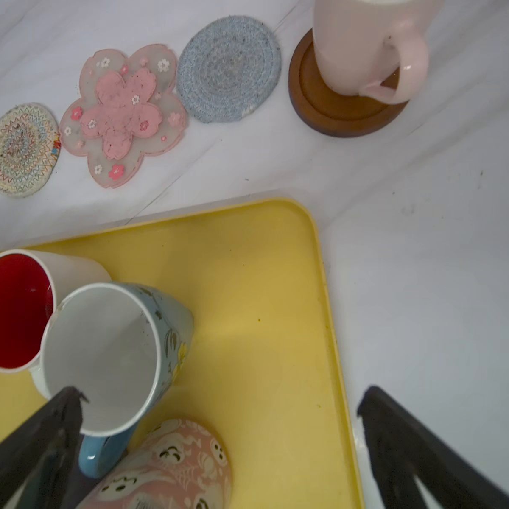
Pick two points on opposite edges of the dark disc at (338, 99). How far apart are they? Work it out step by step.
Actual size ≈ 9.7 cm
Opposite edges: (290, 62), (377, 129)
Size in the image = √((377 - 290)² + (129 - 62)²) = 110 px
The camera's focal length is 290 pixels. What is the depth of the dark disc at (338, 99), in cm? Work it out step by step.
Distance = focal length · actual size / size in the image = 290 · 9.7 / 110 = 25.6 cm
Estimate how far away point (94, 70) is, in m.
0.327
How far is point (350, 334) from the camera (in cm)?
23.3
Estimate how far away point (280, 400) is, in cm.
23.7
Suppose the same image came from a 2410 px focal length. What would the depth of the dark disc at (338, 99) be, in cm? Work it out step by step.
Distance = focal length · actual size / size in the image = 2410 · 9.7 / 110 = 212.5 cm
